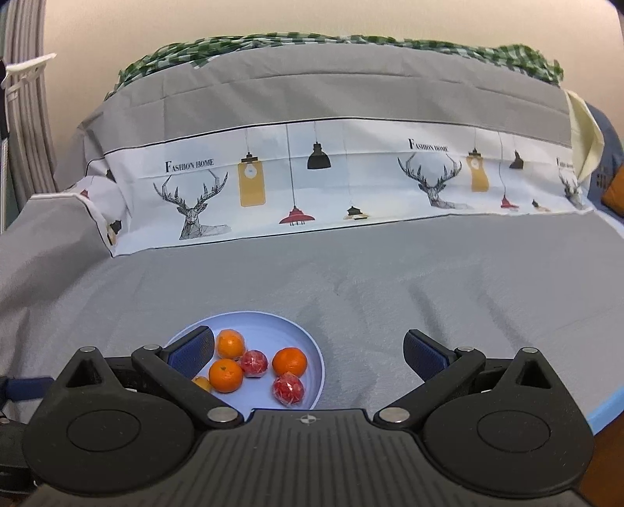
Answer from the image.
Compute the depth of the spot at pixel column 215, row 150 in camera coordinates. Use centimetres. 67.0
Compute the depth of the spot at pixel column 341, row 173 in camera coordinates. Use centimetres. 70.3
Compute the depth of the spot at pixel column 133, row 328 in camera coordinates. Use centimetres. 38.8
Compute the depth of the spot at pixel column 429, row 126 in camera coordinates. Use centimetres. 67.3
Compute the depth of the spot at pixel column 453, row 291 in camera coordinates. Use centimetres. 41.9
